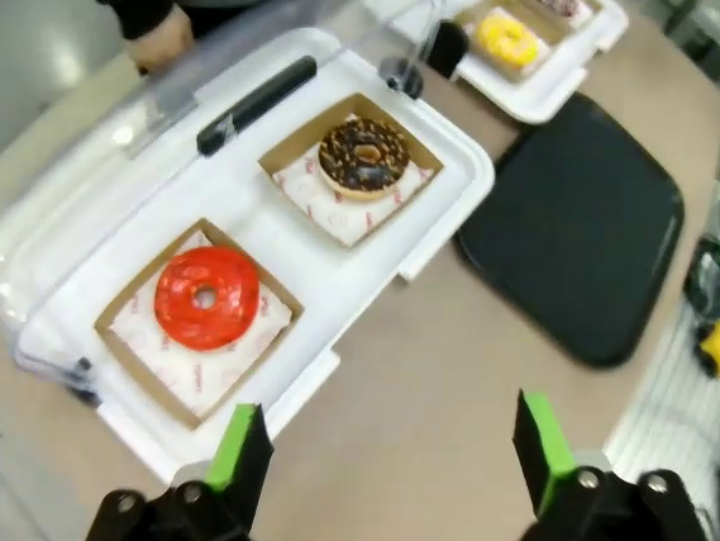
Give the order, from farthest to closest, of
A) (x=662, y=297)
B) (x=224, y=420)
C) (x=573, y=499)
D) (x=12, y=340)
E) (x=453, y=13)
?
1. (x=453, y=13)
2. (x=662, y=297)
3. (x=224, y=420)
4. (x=12, y=340)
5. (x=573, y=499)

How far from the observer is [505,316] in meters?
0.46

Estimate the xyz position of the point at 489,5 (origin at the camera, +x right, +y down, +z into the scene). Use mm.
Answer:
(193, -394, 588)

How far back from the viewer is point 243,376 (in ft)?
1.27

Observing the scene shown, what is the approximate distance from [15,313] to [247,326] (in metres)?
0.20

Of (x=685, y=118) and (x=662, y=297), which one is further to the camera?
(x=685, y=118)

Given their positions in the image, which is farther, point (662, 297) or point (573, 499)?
point (662, 297)

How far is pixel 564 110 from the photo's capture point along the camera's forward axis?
1.868 feet

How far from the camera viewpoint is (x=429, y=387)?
418 millimetres

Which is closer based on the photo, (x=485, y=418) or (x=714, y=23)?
(x=485, y=418)

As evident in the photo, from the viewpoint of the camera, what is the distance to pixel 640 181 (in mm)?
558

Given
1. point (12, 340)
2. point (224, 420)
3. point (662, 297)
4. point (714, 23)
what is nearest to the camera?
point (12, 340)

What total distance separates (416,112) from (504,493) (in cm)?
41.3

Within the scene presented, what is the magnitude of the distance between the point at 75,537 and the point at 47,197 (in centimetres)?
95.9

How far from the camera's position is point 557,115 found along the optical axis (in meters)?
0.56

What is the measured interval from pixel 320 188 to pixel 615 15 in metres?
0.67

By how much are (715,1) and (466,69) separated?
1.65m

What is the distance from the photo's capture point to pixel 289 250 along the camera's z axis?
1.430 feet

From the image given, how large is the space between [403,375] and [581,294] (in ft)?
0.76

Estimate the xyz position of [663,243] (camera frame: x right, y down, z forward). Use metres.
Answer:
(0.415, -0.036, 0.531)

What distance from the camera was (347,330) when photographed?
42.4 centimetres

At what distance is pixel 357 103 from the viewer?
1.581 ft

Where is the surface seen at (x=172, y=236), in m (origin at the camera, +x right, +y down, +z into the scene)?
(-0.182, -0.033, 0.421)
